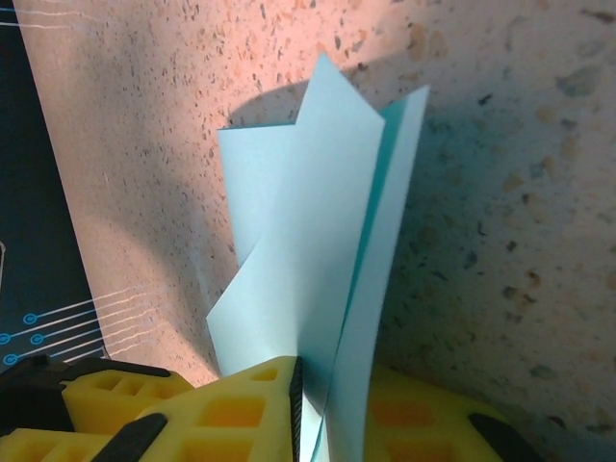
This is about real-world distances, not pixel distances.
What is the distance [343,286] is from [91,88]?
26.5 centimetres

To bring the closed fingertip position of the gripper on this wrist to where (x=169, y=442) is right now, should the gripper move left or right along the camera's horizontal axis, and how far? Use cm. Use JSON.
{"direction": "left", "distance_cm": 2.2}

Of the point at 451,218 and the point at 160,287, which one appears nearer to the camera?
the point at 451,218

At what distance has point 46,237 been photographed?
0.583 m

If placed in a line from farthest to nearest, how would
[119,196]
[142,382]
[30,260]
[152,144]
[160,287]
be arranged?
1. [30,260]
2. [119,196]
3. [160,287]
4. [152,144]
5. [142,382]

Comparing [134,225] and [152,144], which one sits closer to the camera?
[152,144]

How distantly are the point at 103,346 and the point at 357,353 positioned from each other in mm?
721

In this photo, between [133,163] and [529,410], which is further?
[133,163]

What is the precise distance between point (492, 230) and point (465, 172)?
0.010m

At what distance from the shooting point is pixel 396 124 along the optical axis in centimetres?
6.4

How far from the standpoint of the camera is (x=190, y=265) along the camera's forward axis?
0.601 ft

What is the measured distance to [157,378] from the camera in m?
0.154

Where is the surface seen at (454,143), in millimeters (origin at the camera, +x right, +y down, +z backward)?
(24, -15, -62)

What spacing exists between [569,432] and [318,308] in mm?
49

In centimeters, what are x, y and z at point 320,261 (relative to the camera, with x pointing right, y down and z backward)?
(0.3, 0.6, -8.3)

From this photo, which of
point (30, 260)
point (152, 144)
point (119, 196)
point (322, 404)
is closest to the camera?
point (322, 404)

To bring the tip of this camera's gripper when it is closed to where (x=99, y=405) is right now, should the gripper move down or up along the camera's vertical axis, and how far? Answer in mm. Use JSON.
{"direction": "down", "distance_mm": 28}

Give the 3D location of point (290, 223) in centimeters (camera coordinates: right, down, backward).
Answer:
(-0.5, -0.3, -9.4)

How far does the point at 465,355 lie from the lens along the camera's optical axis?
0.231ft

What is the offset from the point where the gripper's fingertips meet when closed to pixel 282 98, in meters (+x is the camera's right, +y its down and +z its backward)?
(-0.008, -0.069, -0.002)

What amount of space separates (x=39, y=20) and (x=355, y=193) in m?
0.446

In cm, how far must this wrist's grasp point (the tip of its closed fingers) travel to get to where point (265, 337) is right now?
2.4

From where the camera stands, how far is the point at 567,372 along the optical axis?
57 millimetres

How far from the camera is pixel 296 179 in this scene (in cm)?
9.0

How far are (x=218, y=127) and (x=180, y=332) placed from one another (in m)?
0.145

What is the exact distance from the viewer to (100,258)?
0.424 metres

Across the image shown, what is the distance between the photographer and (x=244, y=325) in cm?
12.2
